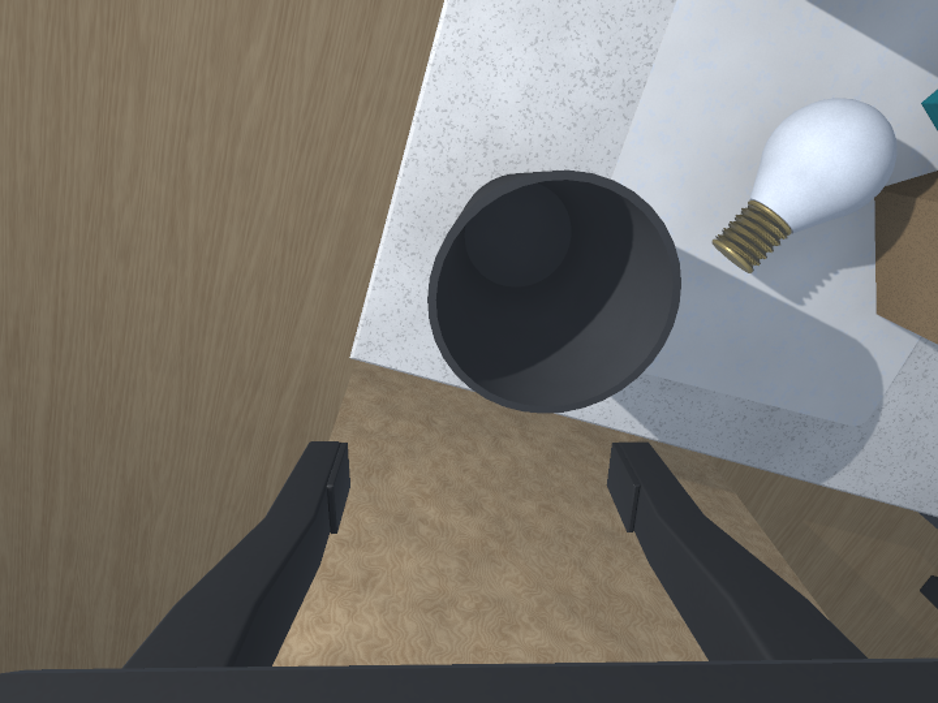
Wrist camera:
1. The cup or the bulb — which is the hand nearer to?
The cup
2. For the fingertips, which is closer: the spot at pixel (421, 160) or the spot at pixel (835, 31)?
The spot at pixel (421, 160)
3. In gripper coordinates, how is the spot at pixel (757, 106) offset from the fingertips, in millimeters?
145 millimeters right, 82 millimeters up and 190 millimeters forward
